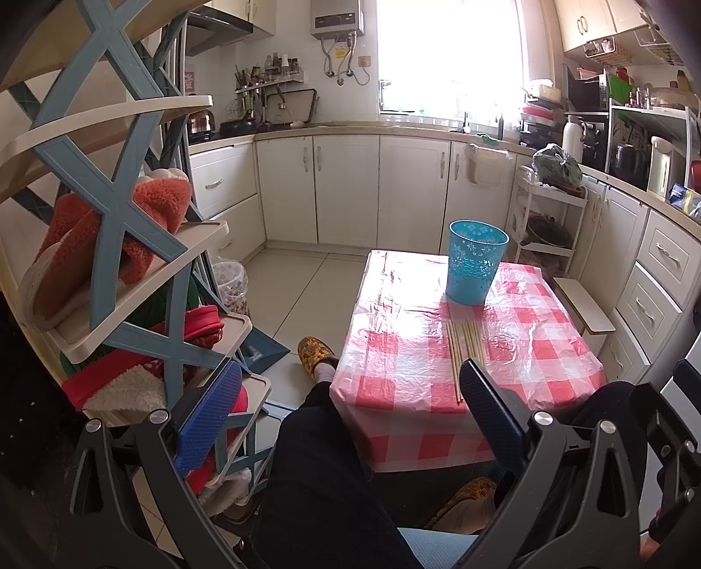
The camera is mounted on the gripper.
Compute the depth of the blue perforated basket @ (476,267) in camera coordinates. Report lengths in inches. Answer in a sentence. The camera is separated from the blue perforated basket @ (476,267) by 19.8 inches.
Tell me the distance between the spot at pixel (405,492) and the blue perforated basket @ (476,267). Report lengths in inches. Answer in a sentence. The spot at pixel (405,492) and the blue perforated basket @ (476,267) sit about 23.7 inches from each other.
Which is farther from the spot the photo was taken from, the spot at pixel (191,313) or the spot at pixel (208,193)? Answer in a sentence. Between the spot at pixel (191,313) and the spot at pixel (208,193), the more distant from the lens is the spot at pixel (208,193).
